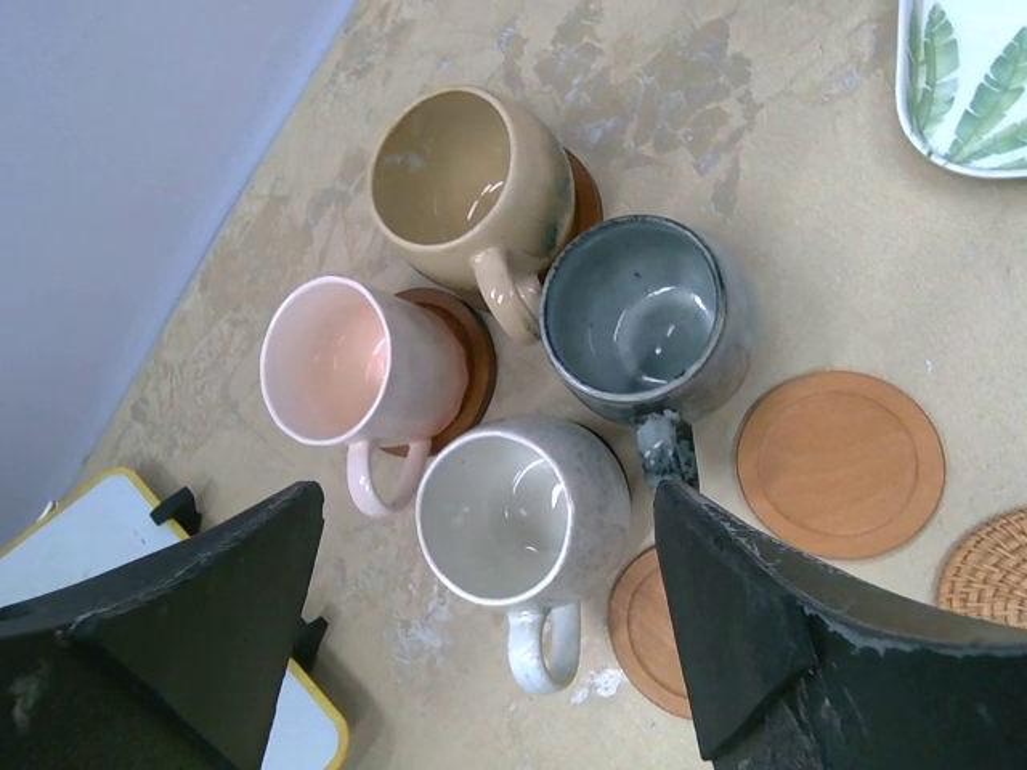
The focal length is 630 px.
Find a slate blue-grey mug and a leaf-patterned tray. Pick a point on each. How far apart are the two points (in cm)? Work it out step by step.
Slate blue-grey mug: at (647, 312), depth ≈ 33.3 cm
Leaf-patterned tray: at (960, 68), depth ≈ 29.4 cm
Difference in the image plane ≈ 18.0 cm
Depth difference = 33.3 − 29.4 = 3.9 cm
Total distance = √(difference in the image plane² + depth difference²) = √(18.0² + 3.9²) = 18.4 cm
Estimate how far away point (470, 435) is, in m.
0.282
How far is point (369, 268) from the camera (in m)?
0.437
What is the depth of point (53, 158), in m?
0.419
